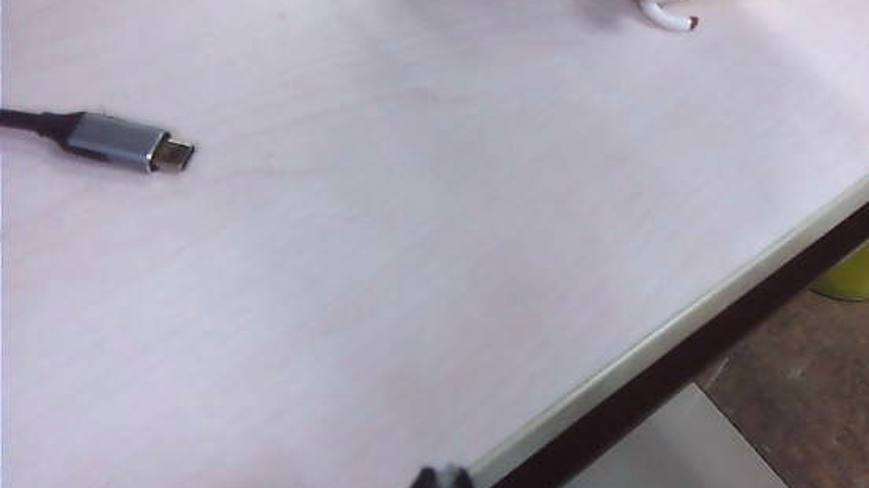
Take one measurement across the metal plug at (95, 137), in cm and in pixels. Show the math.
Actual size ≈ 1.1 cm
Edges: (91, 157), (101, 114)
Size in pixels = √((101 - 91)² + (157 - 114)²) = 44 px
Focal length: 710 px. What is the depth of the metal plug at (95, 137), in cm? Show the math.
Depth = focal length × actual size / size in pixels = 710 × 1.1 / 44 = 17.8 cm
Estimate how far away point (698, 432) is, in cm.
89.3
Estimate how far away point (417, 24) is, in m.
0.212
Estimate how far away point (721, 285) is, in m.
0.168
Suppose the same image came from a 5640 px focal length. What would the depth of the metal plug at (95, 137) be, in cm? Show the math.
Depth = focal length × actual size / size in pixels = 5640 × 1.1 / 44 = 141.0 cm
